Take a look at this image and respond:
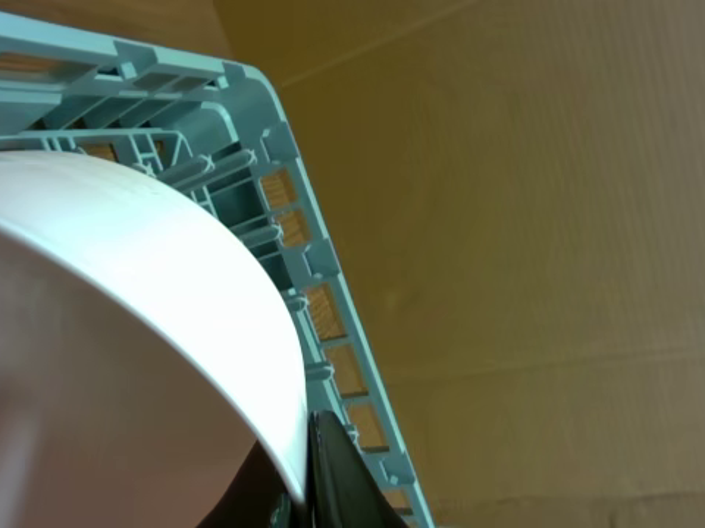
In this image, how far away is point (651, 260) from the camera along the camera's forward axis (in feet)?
1.551

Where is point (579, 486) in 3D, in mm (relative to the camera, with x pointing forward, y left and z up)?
(560, -252, -249)

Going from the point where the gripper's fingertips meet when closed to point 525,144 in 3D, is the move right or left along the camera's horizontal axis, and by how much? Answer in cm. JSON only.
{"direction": "right", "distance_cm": 17.3}

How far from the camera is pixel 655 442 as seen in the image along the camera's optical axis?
521 mm

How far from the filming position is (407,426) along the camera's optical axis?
0.600 metres

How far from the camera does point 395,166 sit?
0.512 m

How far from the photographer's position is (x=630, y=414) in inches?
20.47

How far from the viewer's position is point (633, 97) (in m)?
0.439

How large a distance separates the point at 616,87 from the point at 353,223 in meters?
0.275

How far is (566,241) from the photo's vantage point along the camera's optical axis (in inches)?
19.19

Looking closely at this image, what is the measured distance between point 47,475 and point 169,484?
0.033 meters

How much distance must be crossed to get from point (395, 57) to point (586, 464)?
0.482 meters

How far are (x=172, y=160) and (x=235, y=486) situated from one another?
325 mm

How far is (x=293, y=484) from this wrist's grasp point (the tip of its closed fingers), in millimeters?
29

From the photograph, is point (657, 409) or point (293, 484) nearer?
point (293, 484)

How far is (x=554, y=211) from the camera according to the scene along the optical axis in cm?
48.3

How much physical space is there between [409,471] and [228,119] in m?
0.321

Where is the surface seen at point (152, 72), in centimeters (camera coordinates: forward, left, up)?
(24.3, 10.7, 10.3)

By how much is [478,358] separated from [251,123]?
14.10 inches

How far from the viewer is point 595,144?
0.457m

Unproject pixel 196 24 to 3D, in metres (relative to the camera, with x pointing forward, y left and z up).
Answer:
(0.474, 0.161, 0.248)

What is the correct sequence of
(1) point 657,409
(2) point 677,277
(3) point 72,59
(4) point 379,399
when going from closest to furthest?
(3) point 72,59 < (4) point 379,399 < (2) point 677,277 < (1) point 657,409

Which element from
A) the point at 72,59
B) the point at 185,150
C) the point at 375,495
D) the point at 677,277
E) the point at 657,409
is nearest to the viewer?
the point at 375,495

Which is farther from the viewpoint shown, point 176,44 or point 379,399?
point 176,44

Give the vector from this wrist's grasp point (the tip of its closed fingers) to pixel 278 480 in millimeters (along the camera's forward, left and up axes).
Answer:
(-30, 0, 5)

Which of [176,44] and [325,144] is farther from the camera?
[325,144]

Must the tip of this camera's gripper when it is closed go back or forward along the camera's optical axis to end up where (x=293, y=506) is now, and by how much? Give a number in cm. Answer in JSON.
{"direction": "back", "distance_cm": 2.9}
